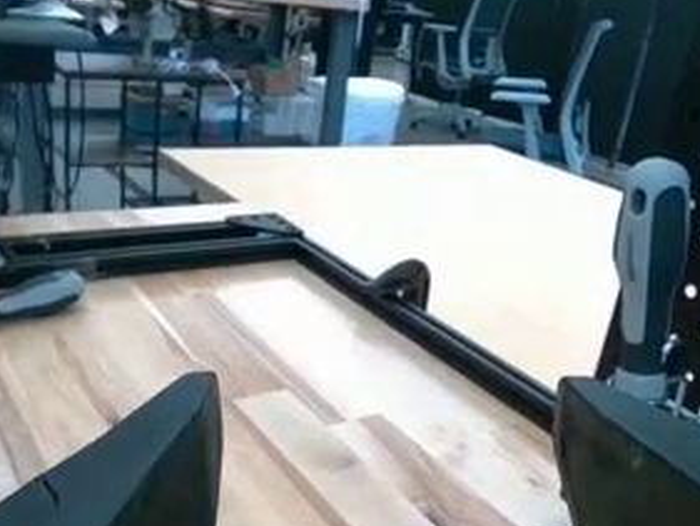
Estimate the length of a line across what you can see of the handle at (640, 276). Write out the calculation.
Real size ~ 2.5 cm
Opposite edges: (618, 273), (679, 282)
Size in the image = sqrt((679 - 618)**2 + (282 - 273)**2) = 62 px
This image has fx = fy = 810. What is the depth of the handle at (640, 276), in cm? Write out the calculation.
Distance = focal length * real size / size in the image = 810 * 2.5 / 62 = 32.7 cm
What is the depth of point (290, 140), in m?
3.450
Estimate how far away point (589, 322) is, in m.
0.781
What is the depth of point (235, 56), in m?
3.280
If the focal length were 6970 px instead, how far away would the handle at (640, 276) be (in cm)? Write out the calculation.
Distance = focal length * real size / size in the image = 6970 * 2.5 / 62 = 281.0 cm
